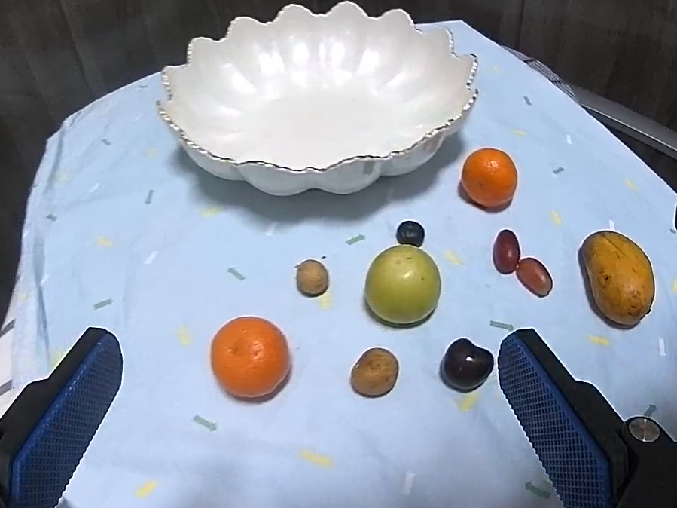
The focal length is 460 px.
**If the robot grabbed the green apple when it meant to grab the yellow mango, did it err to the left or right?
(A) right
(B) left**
B

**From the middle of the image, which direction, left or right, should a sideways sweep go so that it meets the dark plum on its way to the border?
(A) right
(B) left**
A

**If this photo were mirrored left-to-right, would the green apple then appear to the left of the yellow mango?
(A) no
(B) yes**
A

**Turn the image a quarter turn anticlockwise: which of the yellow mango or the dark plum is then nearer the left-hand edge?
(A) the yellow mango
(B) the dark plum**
A

